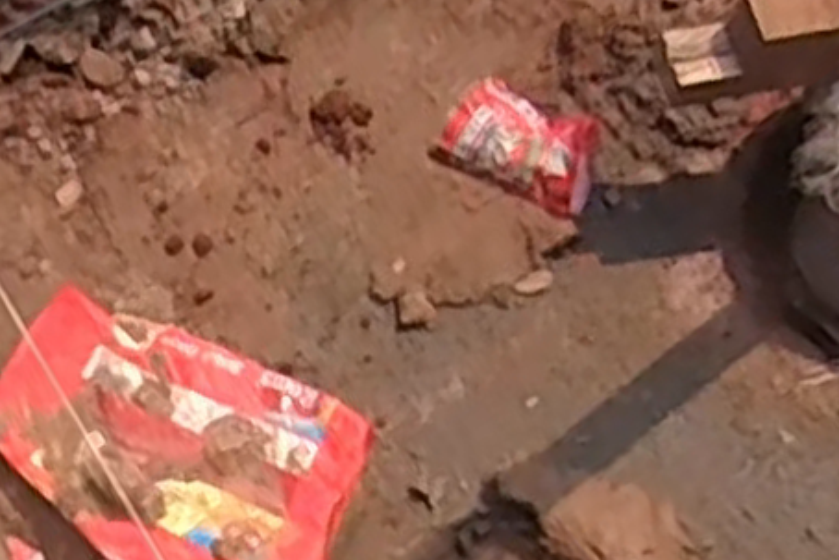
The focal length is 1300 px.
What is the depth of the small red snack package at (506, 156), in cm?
82.6
